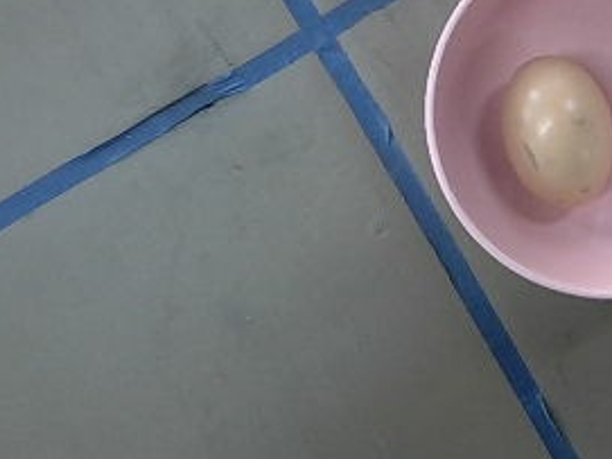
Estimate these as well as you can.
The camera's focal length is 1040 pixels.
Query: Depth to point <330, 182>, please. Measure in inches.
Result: 17.3 in
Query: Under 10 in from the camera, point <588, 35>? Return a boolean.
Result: false
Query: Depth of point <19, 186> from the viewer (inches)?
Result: 18.2 in
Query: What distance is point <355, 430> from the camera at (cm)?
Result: 45.1 cm
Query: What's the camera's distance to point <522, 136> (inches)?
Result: 15.2 in
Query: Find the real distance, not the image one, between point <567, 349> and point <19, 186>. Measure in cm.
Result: 24.1 cm
